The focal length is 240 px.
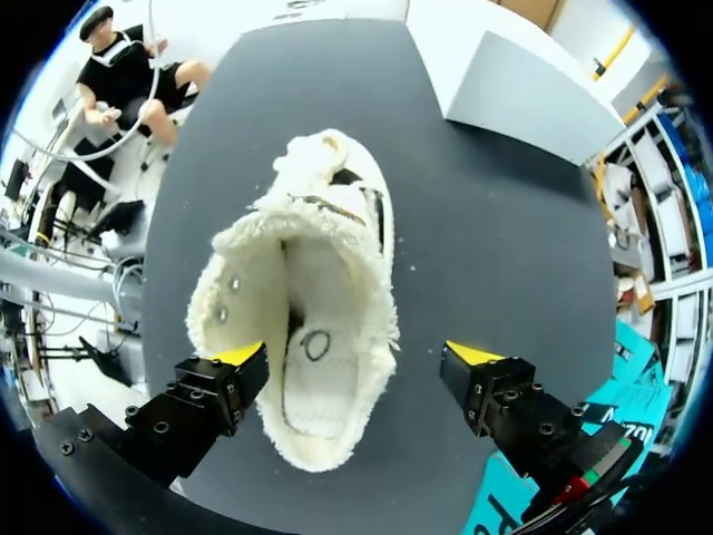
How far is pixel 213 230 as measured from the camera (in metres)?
0.20

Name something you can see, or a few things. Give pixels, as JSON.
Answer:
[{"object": "white box", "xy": [524, 78]}, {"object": "shoebox", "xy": [524, 490]}]

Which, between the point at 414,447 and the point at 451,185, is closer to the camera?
the point at 414,447

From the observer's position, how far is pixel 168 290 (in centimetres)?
18.3

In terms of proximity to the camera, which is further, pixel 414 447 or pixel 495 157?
pixel 495 157

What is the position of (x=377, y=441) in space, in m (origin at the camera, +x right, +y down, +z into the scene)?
(0.018, 0.158, 0.167)

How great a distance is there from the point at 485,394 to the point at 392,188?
18.8 centimetres

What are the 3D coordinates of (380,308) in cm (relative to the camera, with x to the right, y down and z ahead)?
(1.2, 2.2, 11.7)

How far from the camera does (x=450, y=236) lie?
0.21 m

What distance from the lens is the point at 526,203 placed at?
0.720 ft

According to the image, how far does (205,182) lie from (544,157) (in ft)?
1.46

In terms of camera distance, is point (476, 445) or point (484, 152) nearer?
point (476, 445)

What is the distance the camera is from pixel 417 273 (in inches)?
7.77

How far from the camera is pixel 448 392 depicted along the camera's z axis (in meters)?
0.18

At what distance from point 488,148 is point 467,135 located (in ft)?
0.10

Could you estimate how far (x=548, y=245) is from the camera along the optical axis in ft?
0.69

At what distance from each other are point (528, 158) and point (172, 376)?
0.50 m

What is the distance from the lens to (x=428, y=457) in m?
0.16
